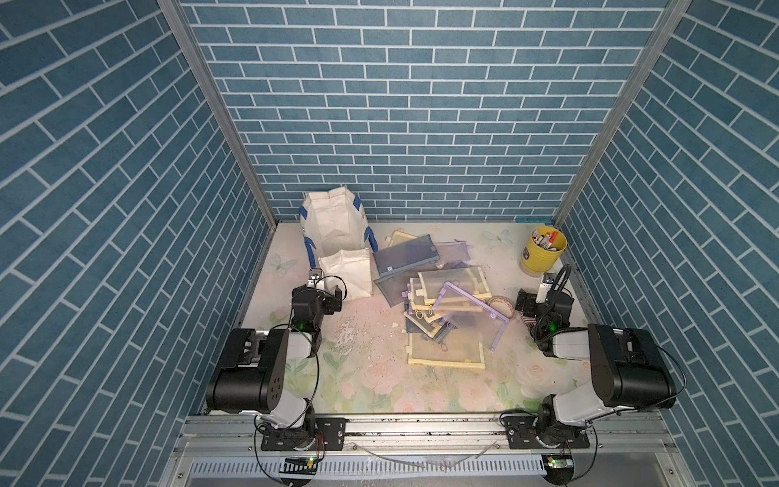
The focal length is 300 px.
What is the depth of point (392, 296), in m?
1.006
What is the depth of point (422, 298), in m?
0.936
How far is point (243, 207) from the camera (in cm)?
105.4
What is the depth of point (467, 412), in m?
0.797
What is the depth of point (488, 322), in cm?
92.6
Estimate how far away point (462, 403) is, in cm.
80.4
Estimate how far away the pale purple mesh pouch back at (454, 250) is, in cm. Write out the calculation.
Opposite edges: (436, 252), (471, 249)
Physical size ≈ 13.2 cm
Size in pixels = √((471 - 436)² + (252 - 249)²) = 35 px
Distance from the camera = focal length × physical size / size in pixels = 300 × 13.2 / 35 = 113.1 cm
